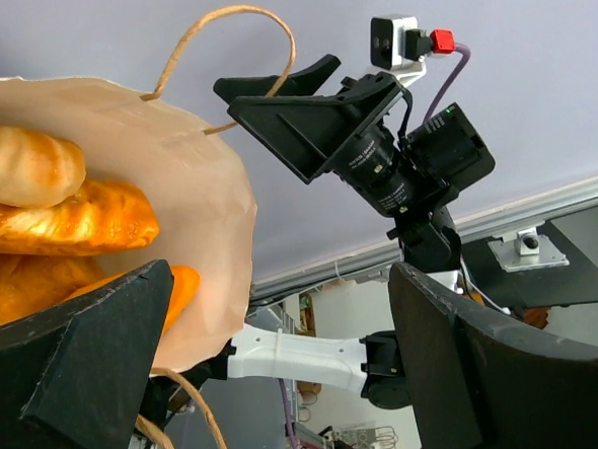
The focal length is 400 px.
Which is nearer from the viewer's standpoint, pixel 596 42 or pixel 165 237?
pixel 165 237

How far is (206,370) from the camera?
0.55 m

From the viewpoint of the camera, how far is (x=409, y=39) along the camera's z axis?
1.111 ft

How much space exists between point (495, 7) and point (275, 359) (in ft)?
1.83

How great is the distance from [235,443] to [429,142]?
0.67 meters

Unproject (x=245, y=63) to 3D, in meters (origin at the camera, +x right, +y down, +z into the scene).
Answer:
(-0.075, -0.228, 0.560)

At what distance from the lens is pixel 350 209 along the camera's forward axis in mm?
806

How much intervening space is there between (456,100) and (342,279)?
44.3cm

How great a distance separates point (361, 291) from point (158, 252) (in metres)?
2.55

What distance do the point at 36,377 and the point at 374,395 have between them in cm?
54.5

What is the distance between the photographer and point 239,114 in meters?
0.29

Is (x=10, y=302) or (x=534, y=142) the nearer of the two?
(x=10, y=302)

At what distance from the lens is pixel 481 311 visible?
0.10 m

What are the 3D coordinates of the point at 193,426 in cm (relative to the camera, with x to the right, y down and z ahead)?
(-17.6, 33.5, 65.3)

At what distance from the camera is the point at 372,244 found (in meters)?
0.88

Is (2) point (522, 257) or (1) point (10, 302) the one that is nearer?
(1) point (10, 302)

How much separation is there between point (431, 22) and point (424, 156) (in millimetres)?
273

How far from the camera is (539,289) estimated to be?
29.27 inches

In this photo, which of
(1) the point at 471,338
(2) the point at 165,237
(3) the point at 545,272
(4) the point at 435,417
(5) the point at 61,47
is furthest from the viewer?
(3) the point at 545,272

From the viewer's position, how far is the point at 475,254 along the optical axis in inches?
33.37

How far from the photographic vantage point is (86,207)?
27.8 centimetres

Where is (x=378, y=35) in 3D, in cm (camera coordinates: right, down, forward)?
(7.2, -17.0, 35.9)

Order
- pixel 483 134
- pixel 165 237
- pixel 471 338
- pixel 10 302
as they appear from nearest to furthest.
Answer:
pixel 471 338 → pixel 10 302 → pixel 165 237 → pixel 483 134
